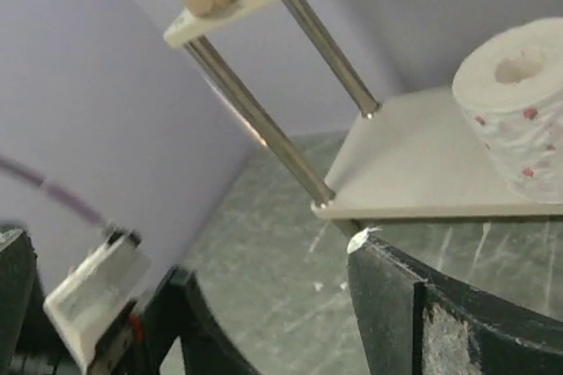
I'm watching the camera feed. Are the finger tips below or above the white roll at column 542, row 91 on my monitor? below
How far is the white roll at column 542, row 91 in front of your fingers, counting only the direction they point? 8.5 in
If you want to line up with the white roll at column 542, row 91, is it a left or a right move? right
